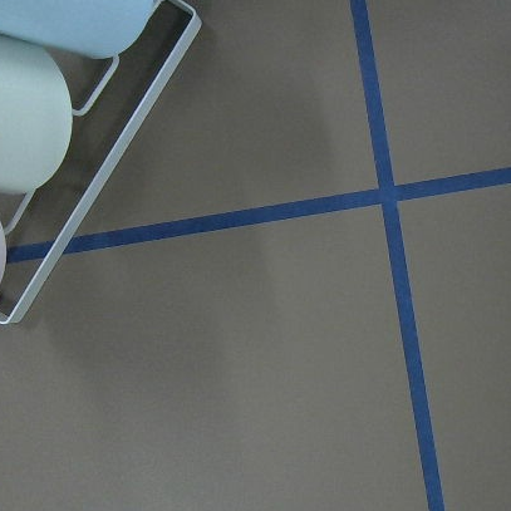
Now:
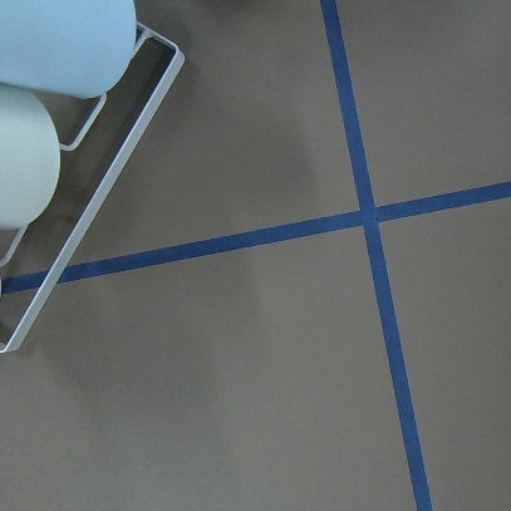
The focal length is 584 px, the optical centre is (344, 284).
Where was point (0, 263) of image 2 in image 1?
[6, 229]
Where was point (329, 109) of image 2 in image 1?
[350, 81]
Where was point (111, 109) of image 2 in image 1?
[123, 75]
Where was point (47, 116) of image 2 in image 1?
[59, 74]
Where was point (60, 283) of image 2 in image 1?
[67, 253]
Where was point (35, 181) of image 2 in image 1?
[45, 143]
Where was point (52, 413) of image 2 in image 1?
[54, 388]
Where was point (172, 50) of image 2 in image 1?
[189, 15]
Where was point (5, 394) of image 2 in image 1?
[7, 367]
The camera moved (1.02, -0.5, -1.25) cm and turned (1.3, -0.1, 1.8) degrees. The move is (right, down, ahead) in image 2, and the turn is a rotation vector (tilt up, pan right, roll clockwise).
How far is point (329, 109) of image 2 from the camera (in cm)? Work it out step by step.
In image 1: (350, 81)
Lens distortion: small
Corrected for the turn = (350, 81) rotated by (-1.3, 0.1, -1.8) degrees = (345, 96)
Parallax in x = 345 - 329 = 16 px
Pixels from centre = 345 - 344 = 1 px
Depth = (focal length * move right - pixels from centre * move ahead) / parallax = (584 * 1.02 - 1 * (-1.25)) / 16 = (595.68 - (-1.25)) / 16 = 596.93 / 16 = 37.3 cm
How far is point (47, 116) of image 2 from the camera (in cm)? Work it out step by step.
In image 1: (59, 74)
Lens distortion: small
Corrected for the turn = (59, 74) rotated by (-1.3, 0.1, -1.8) degrees = (56, 98)
Parallax in y = 98 - 116 = -18 px
Pixels from centre = 98 - 284 = -186 px
Depth = (focal length * move down - pixels from centre * move ahead) / parallax = (584 * (-0.5) - (-186) * (-1.25)) / (-18) = (-292 - 232.5) / (-18) = -524.5 / (-18) = 29.1 cm
